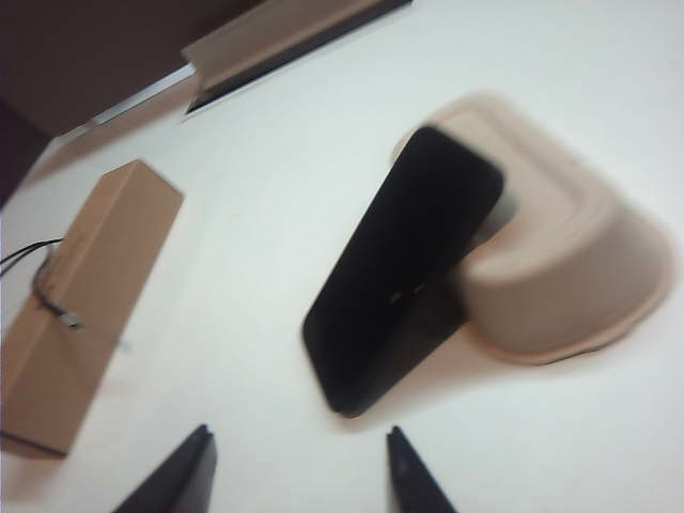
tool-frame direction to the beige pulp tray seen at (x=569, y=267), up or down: down
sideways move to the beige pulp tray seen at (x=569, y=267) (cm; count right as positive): 10.8
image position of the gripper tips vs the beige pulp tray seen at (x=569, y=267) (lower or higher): lower
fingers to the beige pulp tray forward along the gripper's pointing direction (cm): 12.9
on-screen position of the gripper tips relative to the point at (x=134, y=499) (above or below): above
